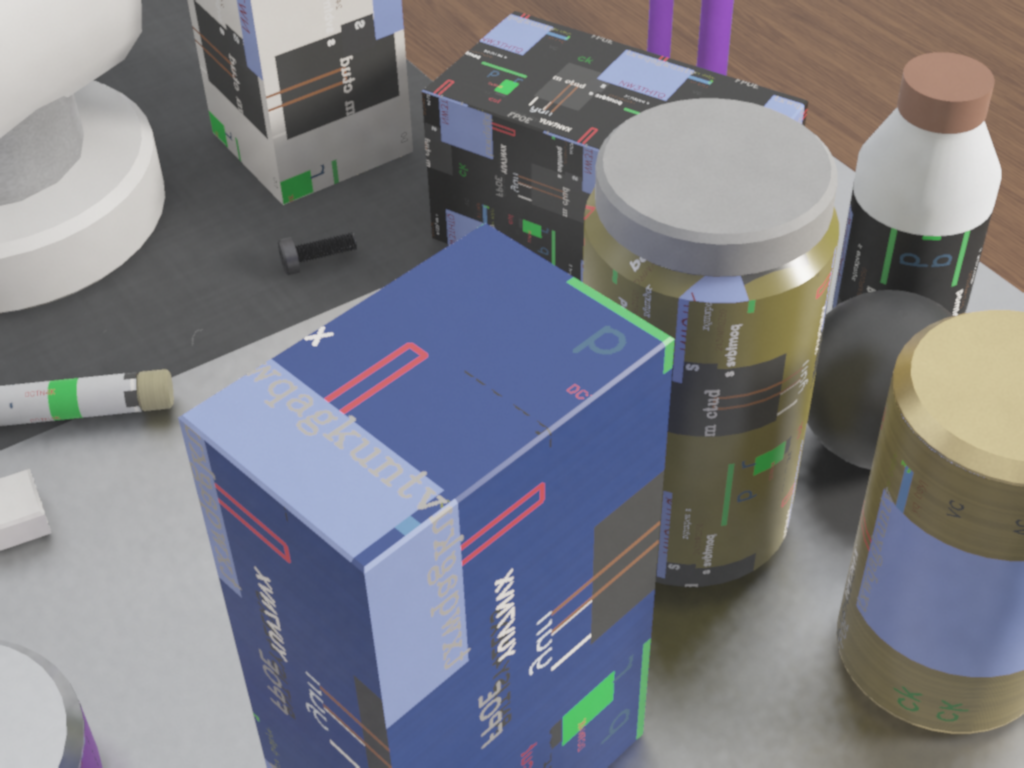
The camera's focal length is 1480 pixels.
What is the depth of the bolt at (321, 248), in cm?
63.4
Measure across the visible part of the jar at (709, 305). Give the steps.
True size ≈ 16.0 cm
Edge pixels: (704, 585), (714, 99)
Apparent size = √((714 - 704)² + (585 - 99)²) = 486 px
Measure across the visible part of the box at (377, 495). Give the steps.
True size ≈ 11.6 cm
Edge pixels: (198, 495), (661, 495)
Apparent size = 661 - 198 = 463 px
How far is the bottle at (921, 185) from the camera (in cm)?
50.4
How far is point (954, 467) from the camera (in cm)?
38.1
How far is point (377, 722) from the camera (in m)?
0.337
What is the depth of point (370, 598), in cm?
30.2
